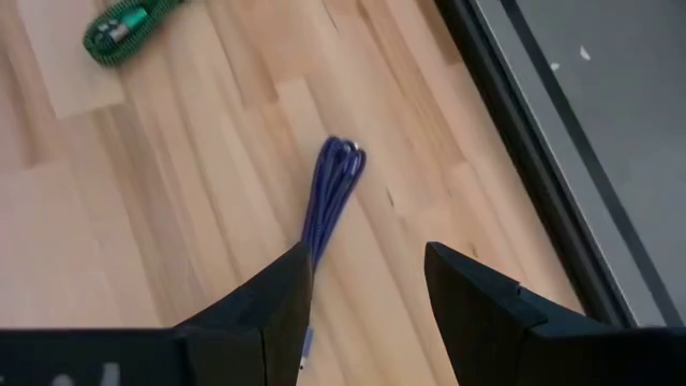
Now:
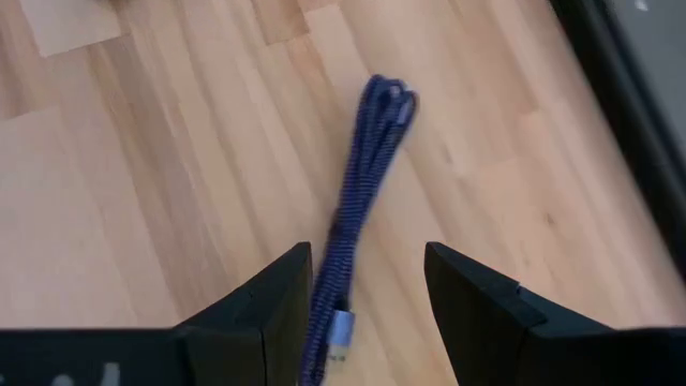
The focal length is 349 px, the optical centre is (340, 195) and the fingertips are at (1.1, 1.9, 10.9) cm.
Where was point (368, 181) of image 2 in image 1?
[326, 220]
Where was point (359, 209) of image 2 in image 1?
[317, 244]
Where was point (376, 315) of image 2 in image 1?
[331, 332]
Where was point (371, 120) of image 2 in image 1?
[328, 171]
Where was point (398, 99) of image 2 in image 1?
[349, 154]
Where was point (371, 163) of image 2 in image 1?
[328, 205]
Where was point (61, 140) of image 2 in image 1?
[68, 186]
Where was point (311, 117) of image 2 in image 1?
[279, 168]
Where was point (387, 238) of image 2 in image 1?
[340, 267]
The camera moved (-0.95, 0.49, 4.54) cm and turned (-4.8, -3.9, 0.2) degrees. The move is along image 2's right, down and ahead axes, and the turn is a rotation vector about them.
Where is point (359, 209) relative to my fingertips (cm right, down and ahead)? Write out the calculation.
Same point in image 1: (317, 244)
Lens distortion: small
Corrected for the turn = (317, 244) rotated by (4.8, 3.9, -0.2) degrees = (341, 214)
Parallax in x = 341 - 359 = -18 px
Pixels from centre = 341 - 340 = 1 px
Depth = (focal length * move right - pixels from centre * move ahead) / parallax = (349 * (-0.95) - 1 * 4.54) / (-18) = (-331.55 - 4.54) / (-18) = -336.09 / (-18) = 18.7 cm
Right of the camera = (x - centre x) * depth / focal length = (359 - 340) * 18.7 / 349 = 1.0 cm
Down from the camera = (y - centre y) * depth / focal length = (209 - 195) * 18.7 / 349 = 0.8 cm
From the fingertips = (right, down, depth) - fingertips = (1.0, 0.8, 18.7) - (1.1, 1.9, 10.9) = (-0.1, -1.1, 7.8) cm
Would closing now pinch that exact spot? no
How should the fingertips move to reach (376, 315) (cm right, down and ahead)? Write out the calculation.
Same point in image 1: (331, 332)
Lens distortion: small
Corrected for the turn = (331, 332) rotated by (4.8, 3.9, -0.2) degrees = (355, 299)
Parallax in x = 355 - 376 = -21 px
Pixels from centre = 355 - 340 = 15 px
Depth = (focal length * move right - pixels from centre * move ahead) / parallax = (349 * (-0.95) - 15 * 4.54) / (-21) = (-331.55 - 68.1) / (-21) = -399.65 / (-21) = 19.0 cm
Right of the camera = (x - centre x) * depth / focal length = (376 - 340) * 19.0 / 349 = 2.0 cm
Down from the camera = (y - centre y) * depth / focal length = (315 - 195) * 19.0 / 349 = 6.5 cm
From the fingertips = (right, down, depth) - fingertips = (2.0, 6.5, 19.0) - (1.1, 1.9, 10.9) = (0.9, 4.6, 8.1) cm
Would closing now pinch that exact spot? no
